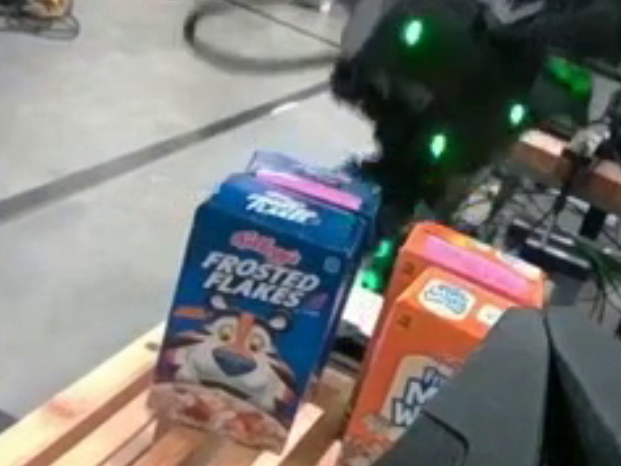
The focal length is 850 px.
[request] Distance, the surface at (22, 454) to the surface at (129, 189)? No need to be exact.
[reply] That's roughly 258 cm.
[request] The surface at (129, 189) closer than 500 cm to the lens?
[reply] Yes
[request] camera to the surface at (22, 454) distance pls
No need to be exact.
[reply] Looks like 41 cm.
